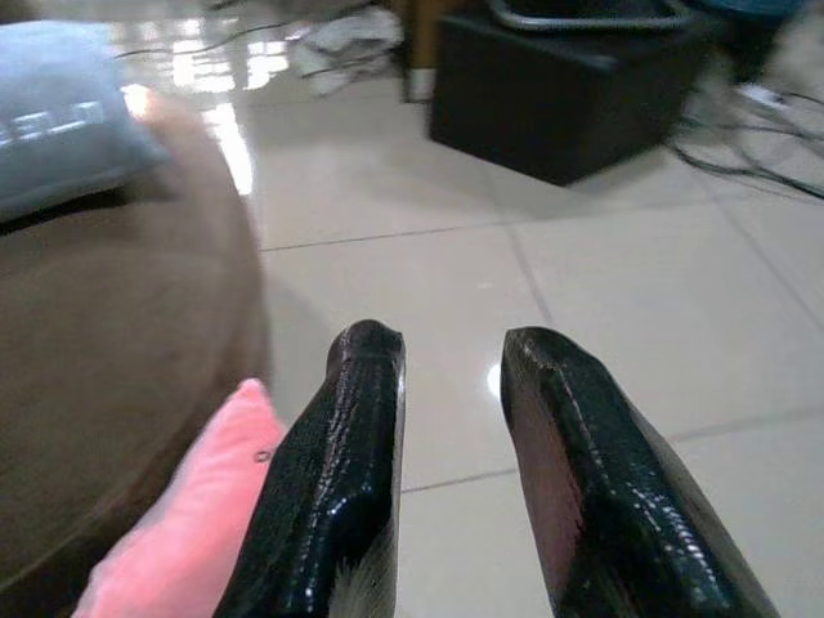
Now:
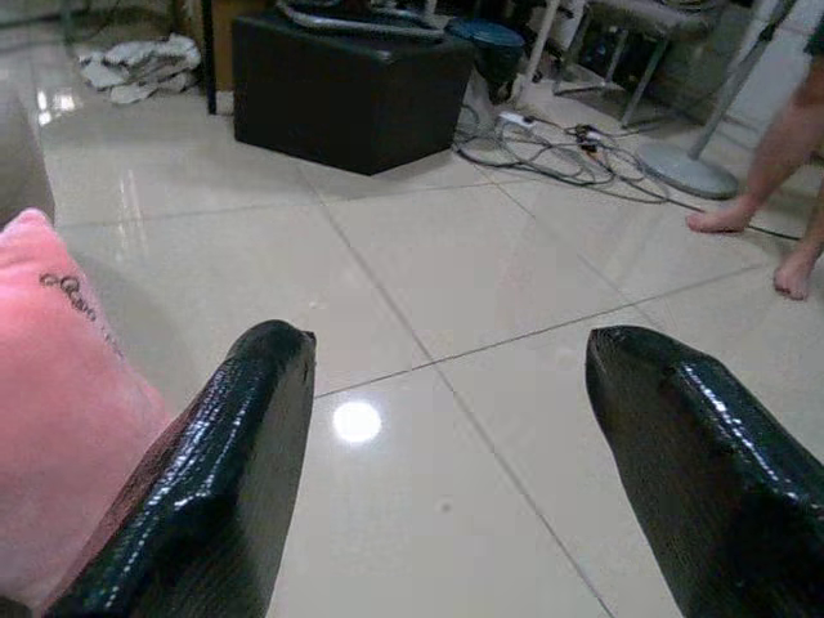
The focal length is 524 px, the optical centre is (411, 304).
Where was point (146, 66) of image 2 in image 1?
[349, 51]
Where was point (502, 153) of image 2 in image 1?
[735, 151]
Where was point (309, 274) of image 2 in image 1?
[487, 322]
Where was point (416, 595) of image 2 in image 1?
out of view
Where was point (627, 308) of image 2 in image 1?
out of view
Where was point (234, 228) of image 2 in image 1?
[418, 257]
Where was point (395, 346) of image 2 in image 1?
hidden
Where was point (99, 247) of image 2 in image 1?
[297, 275]
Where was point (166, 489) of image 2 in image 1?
on the gripper
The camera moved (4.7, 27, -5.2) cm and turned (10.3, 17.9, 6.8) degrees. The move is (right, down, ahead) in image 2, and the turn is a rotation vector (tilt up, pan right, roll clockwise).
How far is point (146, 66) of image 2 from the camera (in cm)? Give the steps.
In image 1: (349, 51)
Lens distortion: small
With the camera's turn undone = (349, 51) rotated by (-10.3, -17.9, -6.8) degrees = (155, 160)
Shift in y = 160 - 66 = 94 px
Pixels from centre = 160 - 304 = -144 px
Depth = (focal length · move down - pixels from centre · move ahead) / shift = (524 · 27 - (-144) · (-5.2)) / 94 = (14148 - 748.8) / 94 = 13399.2 / 94 = 142.5 cm
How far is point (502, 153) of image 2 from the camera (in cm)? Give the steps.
In image 1: (735, 151)
Lens distortion: small
With the camera's turn undone = (735, 151) rotated by (-10.3, -17.9, -6.8) degrees = (521, 239)
Shift in y = 239 - 153 = 86 px
Pixels from centre = 239 - 304 = -65 px
Depth = (focal length · move down - pixels from centre · move ahead) / shift = (524 · 27 - (-65) · (-5.2)) / 86 = (14148 - 338) / 86 = 13810 / 86 = 160.6 cm
